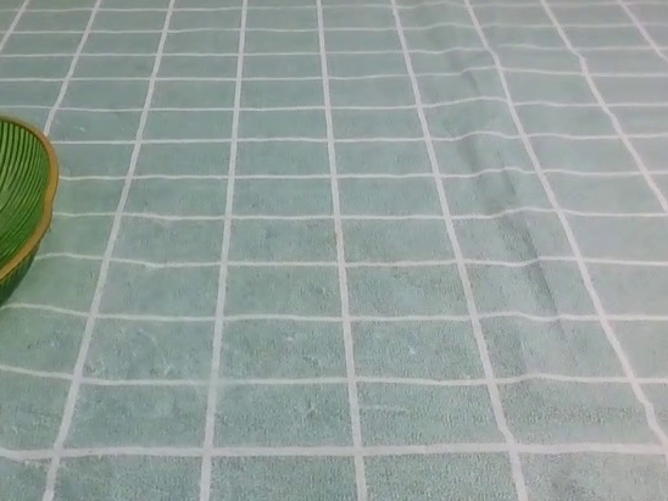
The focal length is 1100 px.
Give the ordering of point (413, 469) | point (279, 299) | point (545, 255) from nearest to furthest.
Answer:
point (413, 469) < point (279, 299) < point (545, 255)

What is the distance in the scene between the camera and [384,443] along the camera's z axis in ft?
1.160

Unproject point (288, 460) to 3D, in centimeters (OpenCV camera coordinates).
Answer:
(-1.4, 6.6, 34.5)

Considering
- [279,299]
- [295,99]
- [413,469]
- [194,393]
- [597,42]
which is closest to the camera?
[413,469]

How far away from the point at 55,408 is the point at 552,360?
0.175 meters

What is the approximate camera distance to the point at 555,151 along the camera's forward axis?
54.9 centimetres

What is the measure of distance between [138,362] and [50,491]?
0.071m

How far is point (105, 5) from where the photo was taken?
732 mm

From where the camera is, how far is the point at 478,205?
500mm

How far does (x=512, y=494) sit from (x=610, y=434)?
46 millimetres

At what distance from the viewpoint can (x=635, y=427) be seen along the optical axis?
36.5 centimetres

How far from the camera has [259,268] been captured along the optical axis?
0.448 meters

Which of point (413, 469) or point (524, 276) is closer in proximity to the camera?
point (413, 469)

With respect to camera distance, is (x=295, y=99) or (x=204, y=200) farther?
(x=295, y=99)

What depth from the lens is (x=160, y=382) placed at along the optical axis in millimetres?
379

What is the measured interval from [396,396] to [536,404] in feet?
0.152

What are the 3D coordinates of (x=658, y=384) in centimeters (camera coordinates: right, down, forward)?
(11.1, 4.6, 38.5)

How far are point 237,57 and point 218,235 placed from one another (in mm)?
210

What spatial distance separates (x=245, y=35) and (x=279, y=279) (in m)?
0.285

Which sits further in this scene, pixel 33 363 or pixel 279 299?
pixel 279 299

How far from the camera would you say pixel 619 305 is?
430mm

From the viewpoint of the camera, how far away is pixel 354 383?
38.2 cm

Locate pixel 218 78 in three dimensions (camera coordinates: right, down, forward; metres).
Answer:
(-0.065, -0.096, 0.625)
